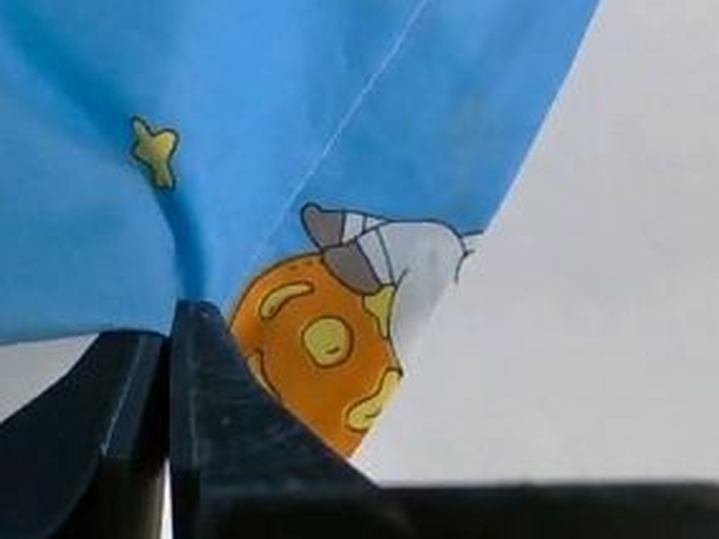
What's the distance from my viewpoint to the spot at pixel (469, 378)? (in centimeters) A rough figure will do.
24
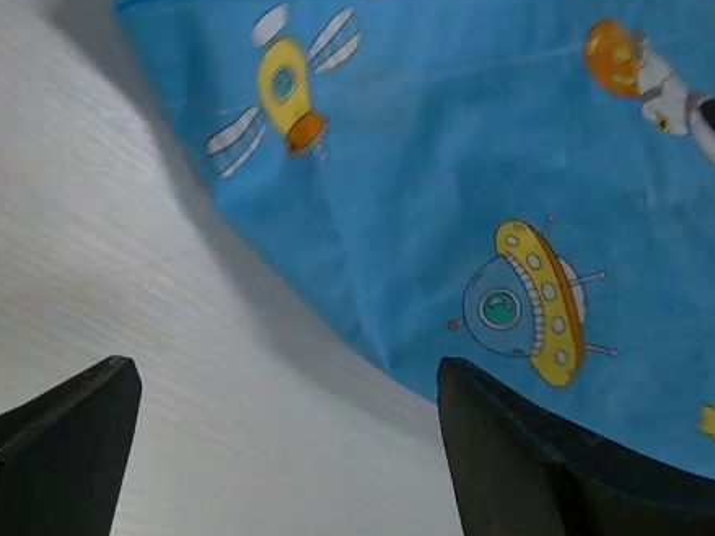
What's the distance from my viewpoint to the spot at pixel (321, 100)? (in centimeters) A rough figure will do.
22
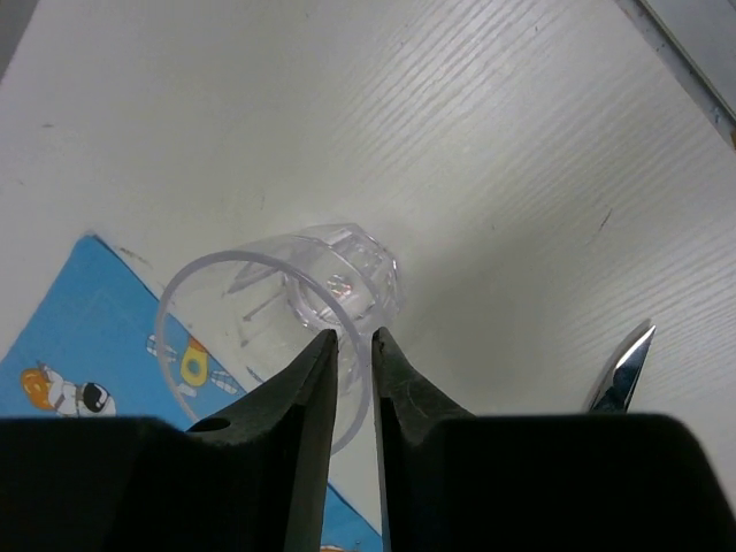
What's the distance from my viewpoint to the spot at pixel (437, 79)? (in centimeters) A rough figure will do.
20
